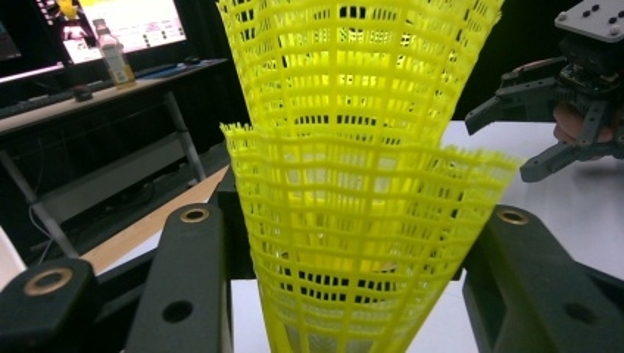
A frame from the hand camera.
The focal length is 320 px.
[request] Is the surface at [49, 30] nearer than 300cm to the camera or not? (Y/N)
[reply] Y
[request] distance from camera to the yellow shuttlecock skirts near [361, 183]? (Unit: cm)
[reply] 5.9cm
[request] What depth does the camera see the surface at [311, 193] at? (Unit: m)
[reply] 0.062m
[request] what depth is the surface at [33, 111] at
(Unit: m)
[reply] 1.131m
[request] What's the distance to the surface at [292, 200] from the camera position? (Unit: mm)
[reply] 63mm
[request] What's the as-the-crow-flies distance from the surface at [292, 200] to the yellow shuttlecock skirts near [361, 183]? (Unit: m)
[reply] 0.014m
